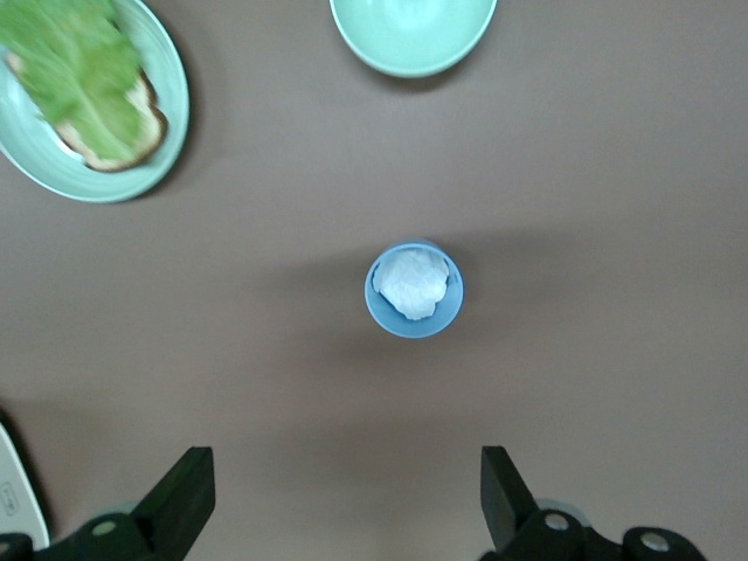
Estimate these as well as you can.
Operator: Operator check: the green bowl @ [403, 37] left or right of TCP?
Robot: right
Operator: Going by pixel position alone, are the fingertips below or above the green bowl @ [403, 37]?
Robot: below
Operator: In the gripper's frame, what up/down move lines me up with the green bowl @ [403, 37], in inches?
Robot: up: 10.3
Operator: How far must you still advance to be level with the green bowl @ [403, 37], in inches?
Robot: 10.2
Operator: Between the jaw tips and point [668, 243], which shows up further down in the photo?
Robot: the jaw tips
